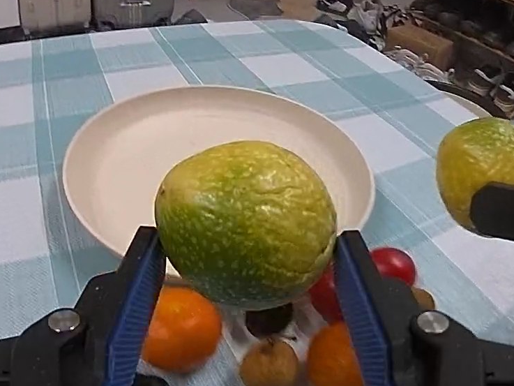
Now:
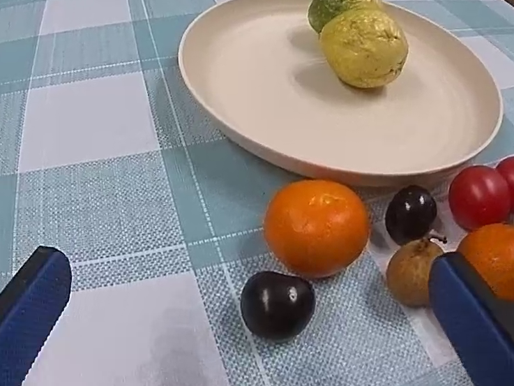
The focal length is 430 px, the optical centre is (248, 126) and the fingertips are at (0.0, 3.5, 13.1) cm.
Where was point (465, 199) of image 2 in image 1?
[324, 295]
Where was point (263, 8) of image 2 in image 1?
[151, 109]
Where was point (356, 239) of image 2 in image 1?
[208, 340]
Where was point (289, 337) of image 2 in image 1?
out of view
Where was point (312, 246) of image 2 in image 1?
[165, 348]
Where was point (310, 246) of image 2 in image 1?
[164, 348]
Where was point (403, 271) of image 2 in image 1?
[249, 367]
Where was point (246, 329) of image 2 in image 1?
out of view
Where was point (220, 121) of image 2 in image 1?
[92, 233]
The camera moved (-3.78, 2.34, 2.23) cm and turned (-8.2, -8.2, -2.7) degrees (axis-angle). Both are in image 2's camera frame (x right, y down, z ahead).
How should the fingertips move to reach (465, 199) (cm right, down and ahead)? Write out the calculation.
Match in image 1: (324, 295)
Lens distortion: too large to triangulate
Estimated depth ≈ 17.5 cm
Right of the camera ≈ 9.9 cm
Down from the camera ≈ 3.3 cm
From the fingertips = (right, down, depth) - fingertips = (9.9, 3.3, 17.5) - (0.0, 3.5, 13.1) = (9.9, -0.2, 4.4) cm
Between the fingers? no
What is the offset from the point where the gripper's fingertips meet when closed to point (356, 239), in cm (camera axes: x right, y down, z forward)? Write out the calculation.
Match in image 1: (208, 340)
Lens distortion: too large to triangulate
Estimated depth ≈ 15.4 cm
Right of the camera ≈ 4.1 cm
Down from the camera ≈ 4.3 cm
From the fingertips = (right, down, depth) - fingertips = (4.1, 4.3, 15.4) - (0.0, 3.5, 13.1) = (4.1, 0.8, 2.3) cm
Between the fingers? no
